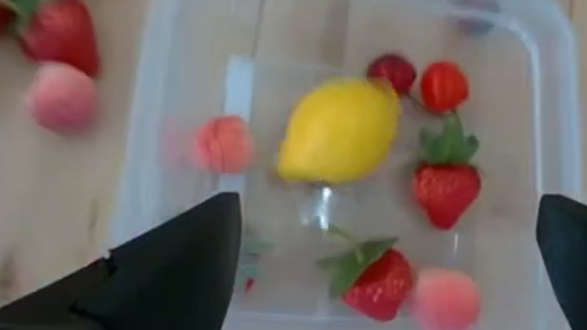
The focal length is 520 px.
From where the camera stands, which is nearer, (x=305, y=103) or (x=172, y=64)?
(x=305, y=103)

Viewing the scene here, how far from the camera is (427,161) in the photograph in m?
0.237

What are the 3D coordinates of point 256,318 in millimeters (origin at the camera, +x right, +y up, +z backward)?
(-16, -68, -237)

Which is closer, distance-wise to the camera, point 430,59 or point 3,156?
point 3,156

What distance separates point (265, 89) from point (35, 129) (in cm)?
10.2

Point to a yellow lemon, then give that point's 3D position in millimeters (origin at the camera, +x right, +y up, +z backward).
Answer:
[338,132], at (19, 14, -216)

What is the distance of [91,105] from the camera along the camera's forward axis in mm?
224

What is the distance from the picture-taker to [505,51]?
27.3cm

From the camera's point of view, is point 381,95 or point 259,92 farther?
point 259,92

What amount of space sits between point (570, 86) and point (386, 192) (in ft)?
0.411

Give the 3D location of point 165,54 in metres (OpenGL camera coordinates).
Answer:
(-0.060, 0.053, -0.247)

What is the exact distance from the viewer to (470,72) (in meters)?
0.268

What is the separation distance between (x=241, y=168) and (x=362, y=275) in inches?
2.74

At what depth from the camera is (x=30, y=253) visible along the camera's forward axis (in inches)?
9.00

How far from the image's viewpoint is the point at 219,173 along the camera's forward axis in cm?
24.3

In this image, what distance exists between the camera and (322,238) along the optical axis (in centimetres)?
24.5

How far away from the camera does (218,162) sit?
0.226 meters

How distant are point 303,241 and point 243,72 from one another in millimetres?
86
